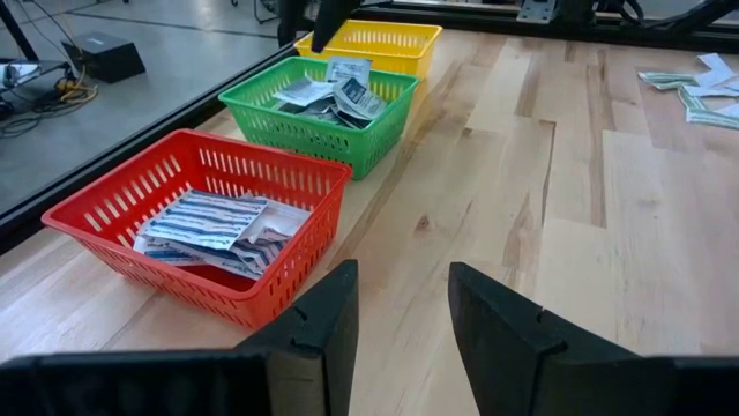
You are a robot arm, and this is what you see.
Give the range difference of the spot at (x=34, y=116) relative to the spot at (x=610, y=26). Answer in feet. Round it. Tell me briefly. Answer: Roughly 6 feet.
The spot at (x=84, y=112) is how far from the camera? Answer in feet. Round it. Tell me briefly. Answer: It's 8 feet away.
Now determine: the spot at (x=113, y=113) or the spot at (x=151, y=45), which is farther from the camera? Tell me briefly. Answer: Probably the spot at (x=151, y=45).
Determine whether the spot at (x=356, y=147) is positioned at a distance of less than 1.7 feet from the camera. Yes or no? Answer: Yes
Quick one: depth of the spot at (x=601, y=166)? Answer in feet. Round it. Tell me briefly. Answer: The depth is 1 foot.
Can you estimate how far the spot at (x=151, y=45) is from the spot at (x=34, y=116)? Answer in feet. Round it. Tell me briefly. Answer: That's roughly 4 feet.
